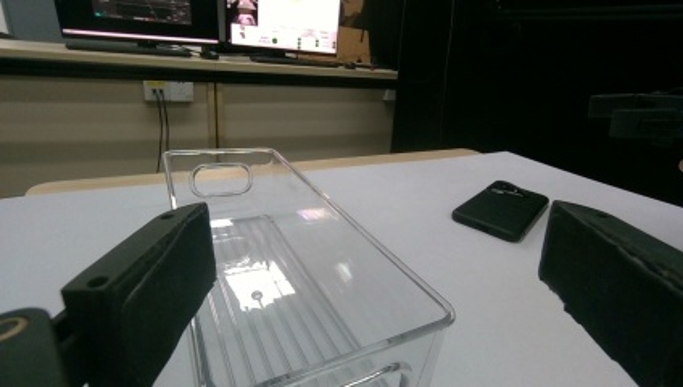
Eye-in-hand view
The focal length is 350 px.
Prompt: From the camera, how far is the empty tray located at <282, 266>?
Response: 29.2 centimetres

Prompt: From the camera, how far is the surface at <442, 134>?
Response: 166.0 centimetres

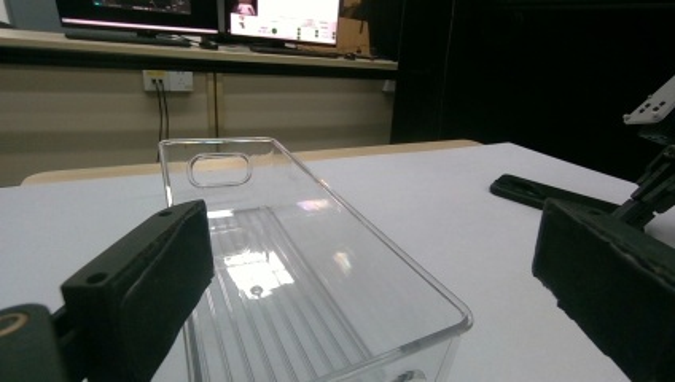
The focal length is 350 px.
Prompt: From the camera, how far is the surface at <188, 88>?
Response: 136.5 centimetres

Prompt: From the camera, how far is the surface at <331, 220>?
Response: 22.8 centimetres

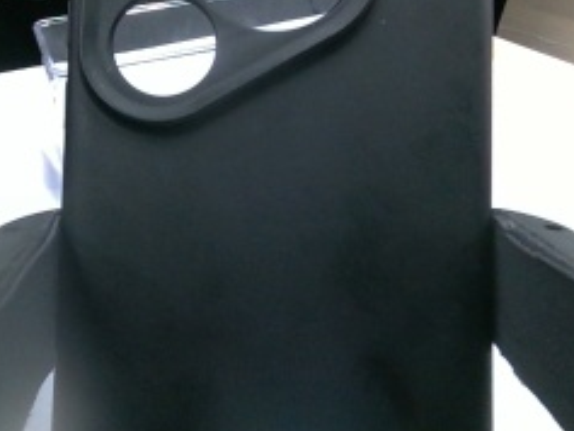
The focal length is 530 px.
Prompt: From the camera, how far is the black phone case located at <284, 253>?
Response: 7.9 centimetres

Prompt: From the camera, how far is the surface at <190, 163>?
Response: 7.6 centimetres

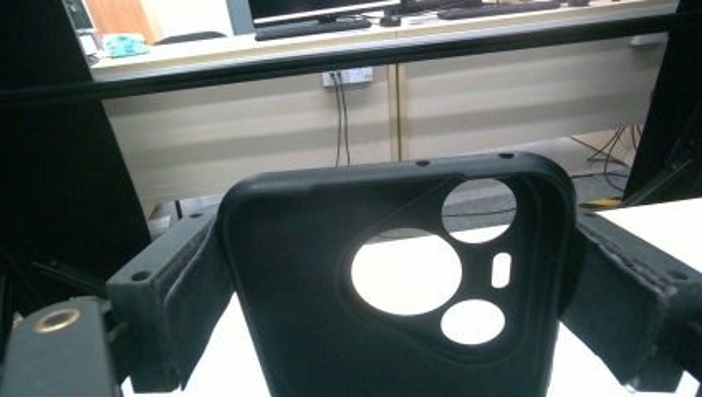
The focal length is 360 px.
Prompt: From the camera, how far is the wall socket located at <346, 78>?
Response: 123.7 centimetres

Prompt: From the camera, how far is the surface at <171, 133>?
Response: 124.4 centimetres

